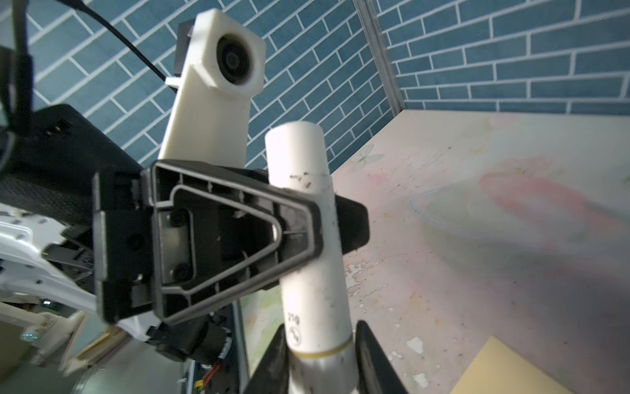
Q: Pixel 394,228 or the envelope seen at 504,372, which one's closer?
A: the envelope seen at 504,372
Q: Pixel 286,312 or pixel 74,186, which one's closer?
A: pixel 286,312
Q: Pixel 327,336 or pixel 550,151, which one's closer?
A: pixel 327,336
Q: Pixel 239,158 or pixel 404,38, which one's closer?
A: pixel 239,158
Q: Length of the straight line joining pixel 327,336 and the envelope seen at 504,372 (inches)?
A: 10.8in
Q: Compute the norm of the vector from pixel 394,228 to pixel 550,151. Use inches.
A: 10.9in
